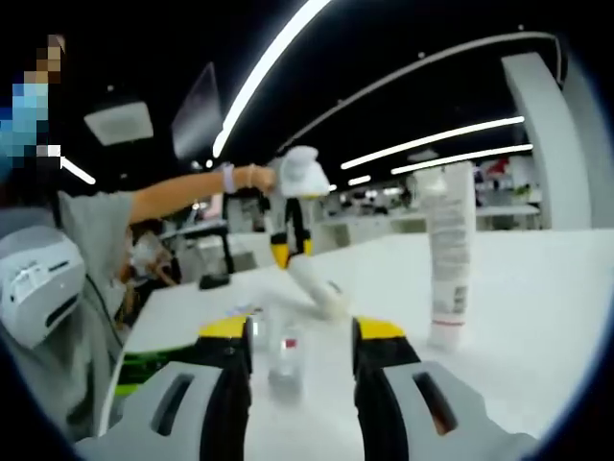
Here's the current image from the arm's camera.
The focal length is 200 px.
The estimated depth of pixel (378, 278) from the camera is 431 millimeters.
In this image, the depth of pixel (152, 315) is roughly 321 millimeters.
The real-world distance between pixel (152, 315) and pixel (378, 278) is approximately 512 millimeters.
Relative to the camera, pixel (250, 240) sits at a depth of 2148 millimeters.
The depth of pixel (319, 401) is 129 millimeters.
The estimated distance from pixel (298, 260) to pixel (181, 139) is 1045 millimeters.
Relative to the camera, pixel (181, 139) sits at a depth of 909 millimeters.
